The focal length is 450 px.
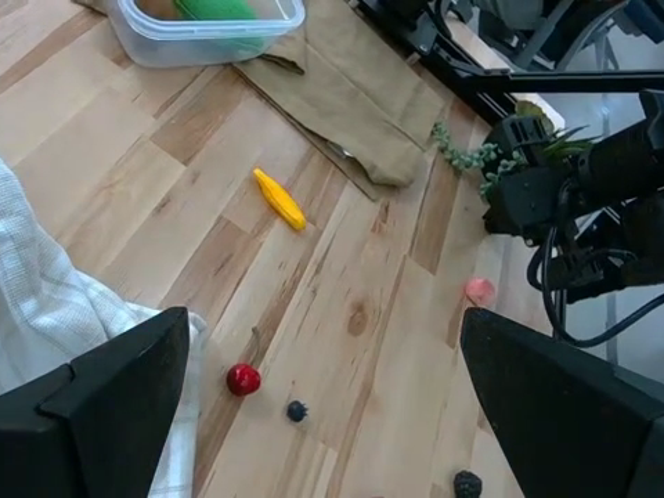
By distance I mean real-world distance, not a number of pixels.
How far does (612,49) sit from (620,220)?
3904 millimetres

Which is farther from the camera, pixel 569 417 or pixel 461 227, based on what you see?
pixel 461 227

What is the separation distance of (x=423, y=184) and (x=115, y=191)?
0.340 m

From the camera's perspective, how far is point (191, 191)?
36.1 cm

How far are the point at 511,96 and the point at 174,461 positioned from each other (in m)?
0.628

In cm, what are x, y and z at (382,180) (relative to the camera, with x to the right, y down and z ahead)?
(5.2, -7.2, 47.9)

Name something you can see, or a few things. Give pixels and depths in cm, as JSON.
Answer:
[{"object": "red berry", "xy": [244, 381], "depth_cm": 30.6}]

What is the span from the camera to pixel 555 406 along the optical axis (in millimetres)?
79

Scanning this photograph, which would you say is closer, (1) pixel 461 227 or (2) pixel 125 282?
(2) pixel 125 282

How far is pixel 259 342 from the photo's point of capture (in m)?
0.345

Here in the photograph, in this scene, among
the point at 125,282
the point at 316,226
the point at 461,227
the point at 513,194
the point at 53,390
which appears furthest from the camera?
the point at 461,227

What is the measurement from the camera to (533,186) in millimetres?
458

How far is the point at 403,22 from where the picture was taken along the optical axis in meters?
0.599

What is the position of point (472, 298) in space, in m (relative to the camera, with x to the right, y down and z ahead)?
(0.151, 0.053, 0.499)

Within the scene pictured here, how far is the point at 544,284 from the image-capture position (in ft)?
1.474

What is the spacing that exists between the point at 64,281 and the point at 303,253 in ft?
0.657

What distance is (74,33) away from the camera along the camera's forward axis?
1.160 ft

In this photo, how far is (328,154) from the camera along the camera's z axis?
46.4 cm
